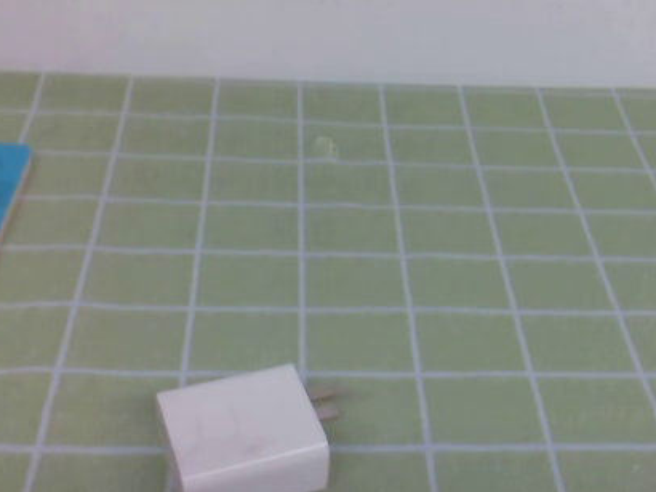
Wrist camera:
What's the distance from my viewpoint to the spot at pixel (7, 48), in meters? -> It's roughly 0.57 metres from the lens.
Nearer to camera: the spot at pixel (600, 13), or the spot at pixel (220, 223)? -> The spot at pixel (220, 223) is the nearer one.
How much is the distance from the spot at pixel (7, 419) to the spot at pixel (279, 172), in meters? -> Around 0.20 metres.
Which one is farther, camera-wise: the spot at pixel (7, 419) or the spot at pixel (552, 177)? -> That would be the spot at pixel (552, 177).
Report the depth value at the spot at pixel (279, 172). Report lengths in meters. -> 0.51 metres or so.
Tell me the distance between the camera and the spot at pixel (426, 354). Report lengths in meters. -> Maybe 0.41 metres.
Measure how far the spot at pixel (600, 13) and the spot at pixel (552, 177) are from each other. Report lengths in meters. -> Estimated: 0.12 metres.
